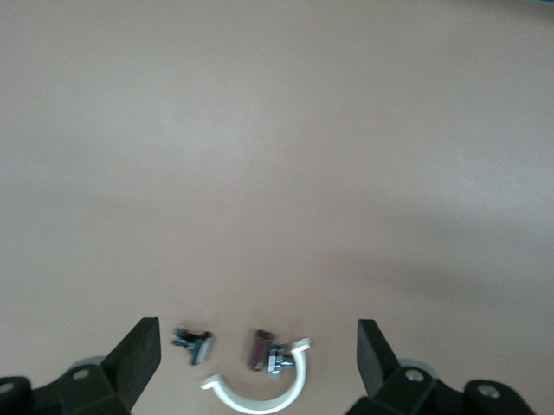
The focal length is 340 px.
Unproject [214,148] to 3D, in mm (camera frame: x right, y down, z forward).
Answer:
(-106, -102, 541)

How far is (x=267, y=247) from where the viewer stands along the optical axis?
55.4 centimetres

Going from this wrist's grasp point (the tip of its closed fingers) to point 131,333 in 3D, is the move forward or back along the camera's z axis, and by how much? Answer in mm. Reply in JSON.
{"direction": "back", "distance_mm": 30}

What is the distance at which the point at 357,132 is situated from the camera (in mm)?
518

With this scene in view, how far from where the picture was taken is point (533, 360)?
1.764 feet

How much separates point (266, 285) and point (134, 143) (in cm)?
32.2

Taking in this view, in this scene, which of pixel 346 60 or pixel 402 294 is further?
pixel 402 294

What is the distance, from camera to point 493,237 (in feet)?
1.70

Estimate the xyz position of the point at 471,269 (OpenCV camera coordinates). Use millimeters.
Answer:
(304, 92, 529)

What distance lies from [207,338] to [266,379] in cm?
12.8

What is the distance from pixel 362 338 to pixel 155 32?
561 mm

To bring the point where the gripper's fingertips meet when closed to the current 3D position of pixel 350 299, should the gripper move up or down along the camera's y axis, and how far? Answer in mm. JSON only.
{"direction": "down", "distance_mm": 84}

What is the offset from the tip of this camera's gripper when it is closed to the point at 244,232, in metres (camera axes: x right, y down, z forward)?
(-0.048, -0.028, 0.390)

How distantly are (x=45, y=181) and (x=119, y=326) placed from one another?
28.4 centimetres

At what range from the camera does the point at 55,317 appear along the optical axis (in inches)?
23.83

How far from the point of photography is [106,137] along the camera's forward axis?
1.819 feet

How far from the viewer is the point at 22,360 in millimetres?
622

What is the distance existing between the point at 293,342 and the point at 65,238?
0.44m

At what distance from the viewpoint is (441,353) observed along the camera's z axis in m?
0.55

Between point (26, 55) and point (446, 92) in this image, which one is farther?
point (26, 55)

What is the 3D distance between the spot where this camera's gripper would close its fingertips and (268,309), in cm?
41.6

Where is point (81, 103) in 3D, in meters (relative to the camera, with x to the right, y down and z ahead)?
(-0.328, -0.179, 0.551)

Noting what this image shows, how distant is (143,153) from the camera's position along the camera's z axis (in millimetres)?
552

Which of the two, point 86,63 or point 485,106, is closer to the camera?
point 485,106

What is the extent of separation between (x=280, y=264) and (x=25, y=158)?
0.47 metres
